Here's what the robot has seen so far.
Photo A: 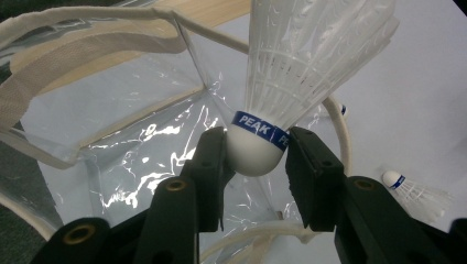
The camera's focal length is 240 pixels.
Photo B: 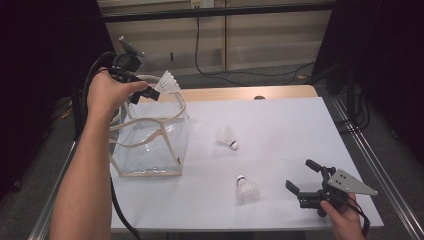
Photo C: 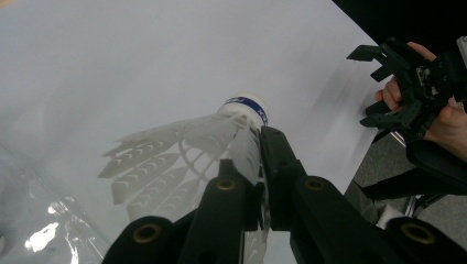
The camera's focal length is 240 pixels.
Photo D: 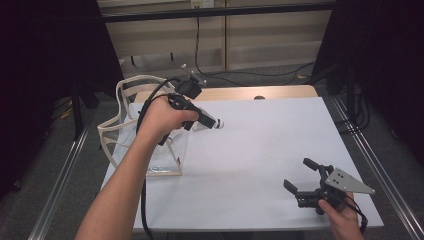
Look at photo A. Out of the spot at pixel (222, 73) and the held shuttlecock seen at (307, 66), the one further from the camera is the spot at pixel (222, 73).
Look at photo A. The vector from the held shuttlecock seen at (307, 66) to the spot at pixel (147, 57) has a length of 34.6 centimeters.
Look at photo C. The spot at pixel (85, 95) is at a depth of 29.0 centimeters.
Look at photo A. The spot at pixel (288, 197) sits 35.3 centimeters from the camera.
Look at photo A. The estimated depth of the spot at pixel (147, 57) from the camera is 37.9 centimeters.
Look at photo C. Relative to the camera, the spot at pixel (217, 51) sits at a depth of 36.4 centimeters.
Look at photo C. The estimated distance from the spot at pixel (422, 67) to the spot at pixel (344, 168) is 17.8 centimeters.
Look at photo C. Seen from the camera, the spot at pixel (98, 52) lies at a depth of 30.8 centimeters.
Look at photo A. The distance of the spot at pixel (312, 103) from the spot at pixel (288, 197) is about 28.3 centimeters.
